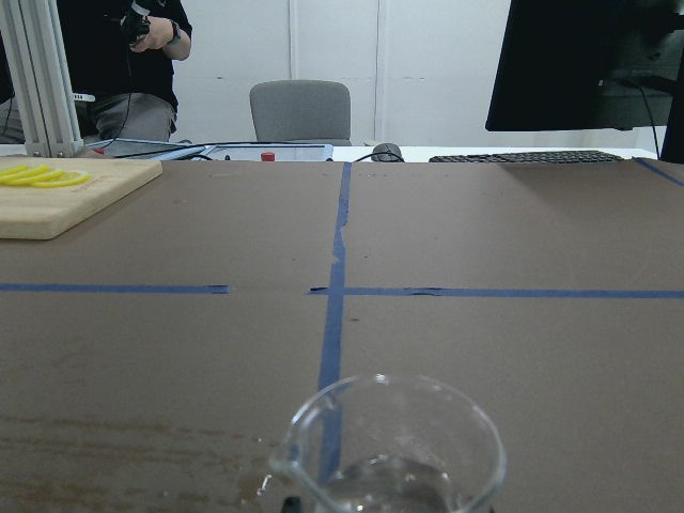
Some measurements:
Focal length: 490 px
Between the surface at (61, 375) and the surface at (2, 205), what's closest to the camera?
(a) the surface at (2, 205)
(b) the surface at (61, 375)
b
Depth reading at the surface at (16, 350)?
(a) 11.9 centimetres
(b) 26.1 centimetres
b
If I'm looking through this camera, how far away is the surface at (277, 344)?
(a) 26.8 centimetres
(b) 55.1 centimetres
a
